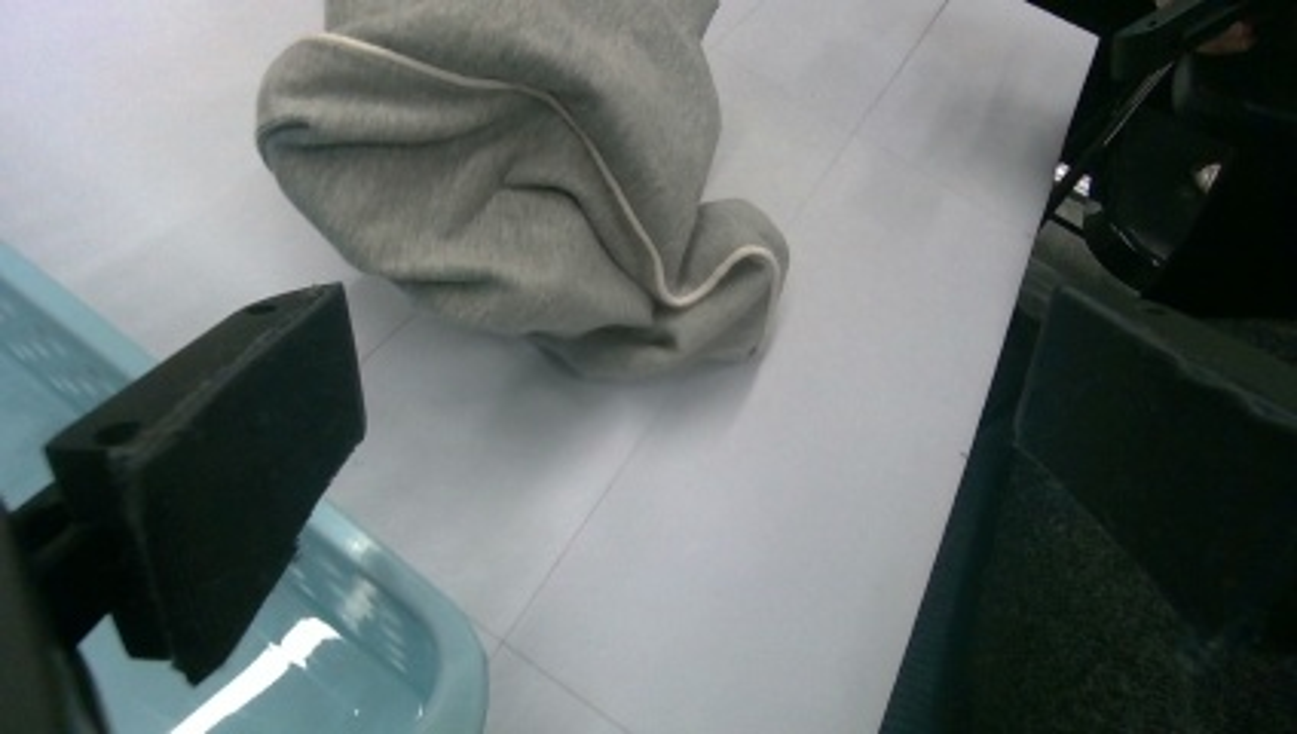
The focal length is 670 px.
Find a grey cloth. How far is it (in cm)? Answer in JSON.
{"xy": [487, 129], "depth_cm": 18.0}
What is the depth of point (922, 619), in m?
0.232
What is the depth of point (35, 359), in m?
0.169
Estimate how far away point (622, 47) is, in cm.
19.8
